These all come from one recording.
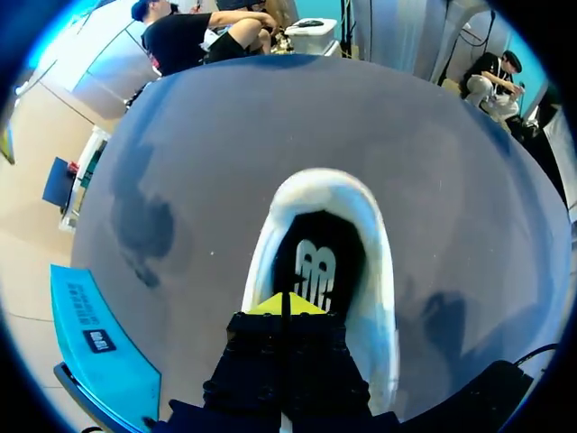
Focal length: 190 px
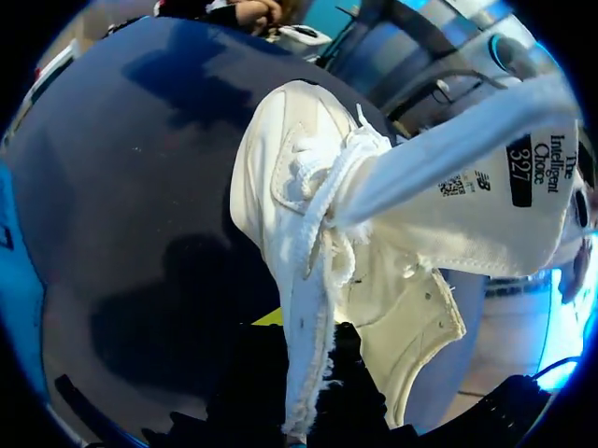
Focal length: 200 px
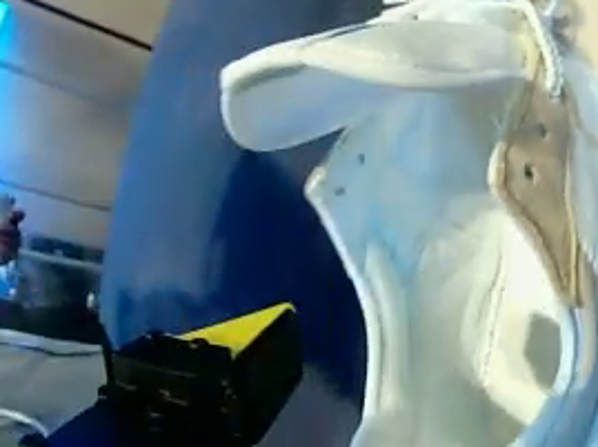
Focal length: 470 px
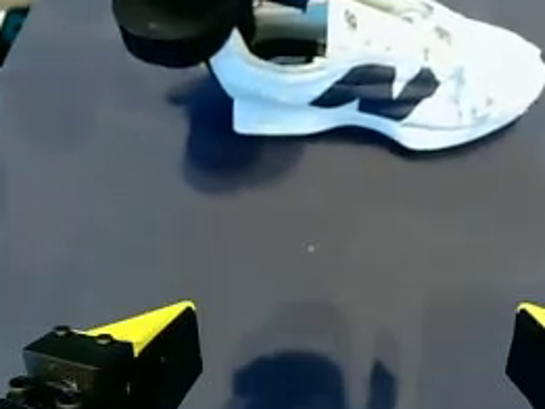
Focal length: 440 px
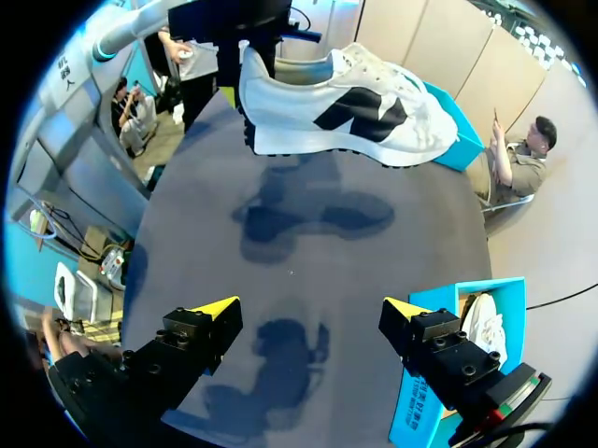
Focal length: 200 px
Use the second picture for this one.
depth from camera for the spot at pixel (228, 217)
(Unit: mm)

about 204 millimeters

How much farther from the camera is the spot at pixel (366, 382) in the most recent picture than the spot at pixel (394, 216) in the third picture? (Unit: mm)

119 millimeters

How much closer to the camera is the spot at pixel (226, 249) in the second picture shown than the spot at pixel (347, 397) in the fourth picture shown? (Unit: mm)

136 millimeters

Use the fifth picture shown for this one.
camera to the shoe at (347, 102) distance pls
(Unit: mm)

about 160 millimeters

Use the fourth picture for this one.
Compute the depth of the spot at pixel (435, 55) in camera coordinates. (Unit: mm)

about 306 millimeters

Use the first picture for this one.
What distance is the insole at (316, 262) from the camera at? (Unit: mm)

about 129 millimeters

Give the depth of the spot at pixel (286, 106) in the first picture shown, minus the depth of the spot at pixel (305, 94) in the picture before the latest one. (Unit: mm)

-84 millimeters

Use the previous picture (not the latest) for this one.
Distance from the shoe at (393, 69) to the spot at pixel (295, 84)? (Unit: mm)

about 74 millimeters

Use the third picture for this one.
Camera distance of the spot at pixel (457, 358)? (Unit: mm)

about 170 millimeters

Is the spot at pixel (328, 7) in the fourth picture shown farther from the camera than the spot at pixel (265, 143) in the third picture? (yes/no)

yes

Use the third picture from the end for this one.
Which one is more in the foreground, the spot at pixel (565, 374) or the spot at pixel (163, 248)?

the spot at pixel (565, 374)

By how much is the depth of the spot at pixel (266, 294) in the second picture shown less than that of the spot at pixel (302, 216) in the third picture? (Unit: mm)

165 millimeters

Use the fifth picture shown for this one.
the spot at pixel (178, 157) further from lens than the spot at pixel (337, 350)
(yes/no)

yes

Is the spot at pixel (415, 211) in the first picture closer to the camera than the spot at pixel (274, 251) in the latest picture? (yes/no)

yes

